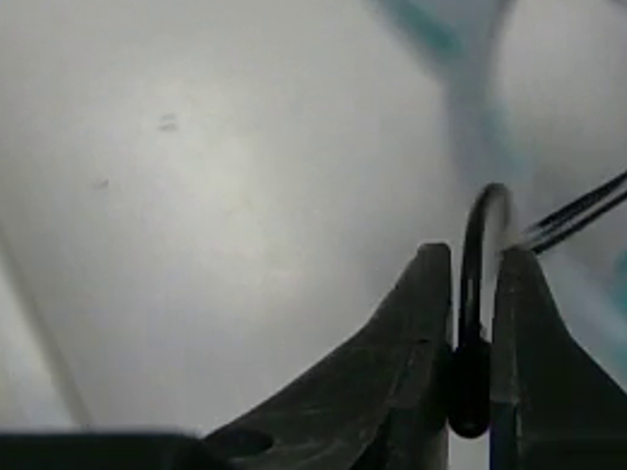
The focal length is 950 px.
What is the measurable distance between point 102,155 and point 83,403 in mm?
107

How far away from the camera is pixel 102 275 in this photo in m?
0.425

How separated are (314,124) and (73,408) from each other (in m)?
0.156

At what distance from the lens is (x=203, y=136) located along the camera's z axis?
445 millimetres

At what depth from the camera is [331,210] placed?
434mm

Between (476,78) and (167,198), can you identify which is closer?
(476,78)

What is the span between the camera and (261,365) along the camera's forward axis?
16.26 inches

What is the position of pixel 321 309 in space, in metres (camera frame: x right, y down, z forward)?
(0.005, 0.032, 0.420)

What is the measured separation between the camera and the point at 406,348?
0.328 feet

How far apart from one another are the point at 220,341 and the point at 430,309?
0.310m

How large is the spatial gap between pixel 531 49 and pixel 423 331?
38.4 centimetres

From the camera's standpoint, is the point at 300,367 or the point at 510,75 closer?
the point at 300,367

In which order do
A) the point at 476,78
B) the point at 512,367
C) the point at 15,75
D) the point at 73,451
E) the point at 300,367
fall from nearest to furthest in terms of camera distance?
1. the point at 73,451
2. the point at 512,367
3. the point at 476,78
4. the point at 300,367
5. the point at 15,75

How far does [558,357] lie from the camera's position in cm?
9.5

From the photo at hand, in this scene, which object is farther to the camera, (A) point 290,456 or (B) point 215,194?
(B) point 215,194

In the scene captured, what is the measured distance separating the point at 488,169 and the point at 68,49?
0.233 metres

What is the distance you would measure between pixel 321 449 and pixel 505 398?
2.0 centimetres

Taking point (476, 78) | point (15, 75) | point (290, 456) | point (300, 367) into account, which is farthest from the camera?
point (15, 75)

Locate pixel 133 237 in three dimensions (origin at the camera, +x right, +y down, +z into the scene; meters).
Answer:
(-0.074, 0.000, 0.430)

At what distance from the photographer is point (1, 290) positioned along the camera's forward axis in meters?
0.424

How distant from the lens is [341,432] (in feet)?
0.262

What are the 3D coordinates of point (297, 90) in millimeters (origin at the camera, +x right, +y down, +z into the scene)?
(-7, -68, 452)

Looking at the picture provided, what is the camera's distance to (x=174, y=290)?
0.423 meters
